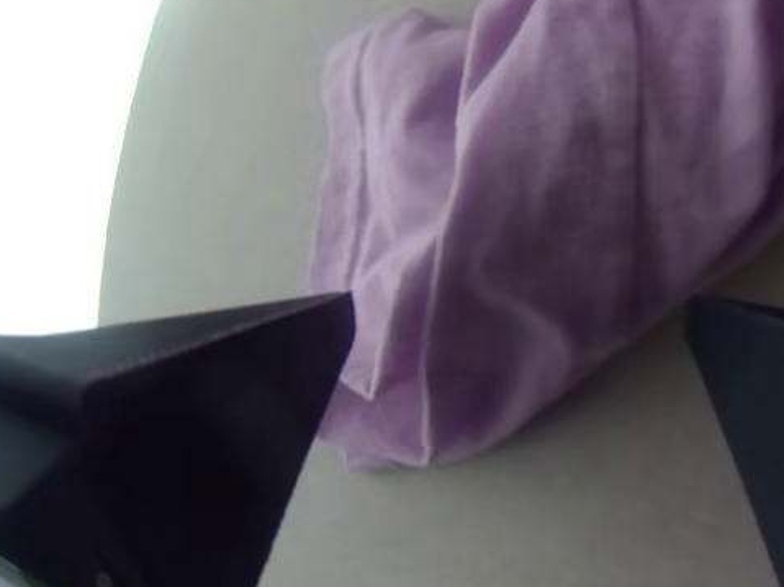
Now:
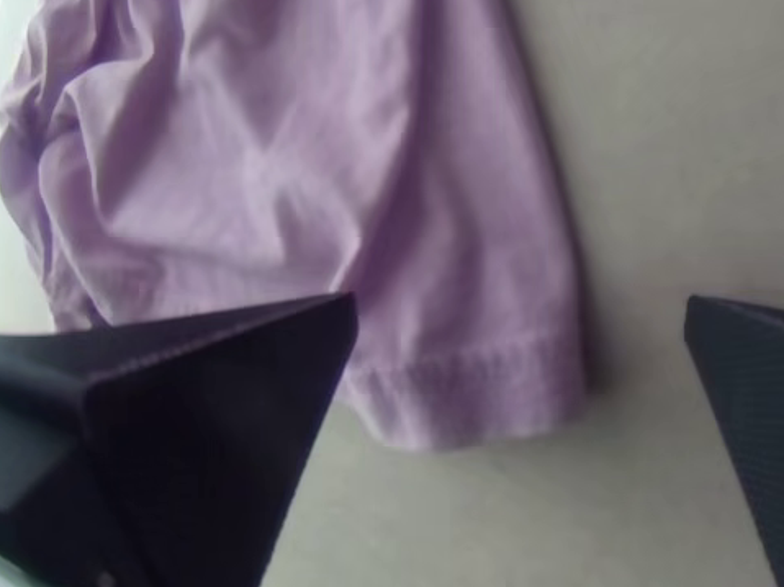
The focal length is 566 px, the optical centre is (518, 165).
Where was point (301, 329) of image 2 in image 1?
on the gripper
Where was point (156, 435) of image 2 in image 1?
on the gripper
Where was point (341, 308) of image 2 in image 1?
on the gripper
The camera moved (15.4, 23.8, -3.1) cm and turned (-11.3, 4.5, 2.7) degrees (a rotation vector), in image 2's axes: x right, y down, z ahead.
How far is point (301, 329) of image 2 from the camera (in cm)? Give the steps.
In image 1: it moves with the camera, so can't triangulate
Depth ≈ 8.4 cm
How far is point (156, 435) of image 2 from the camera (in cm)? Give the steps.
In image 1: it moves with the camera, so can't triangulate
Depth ≈ 4.8 cm
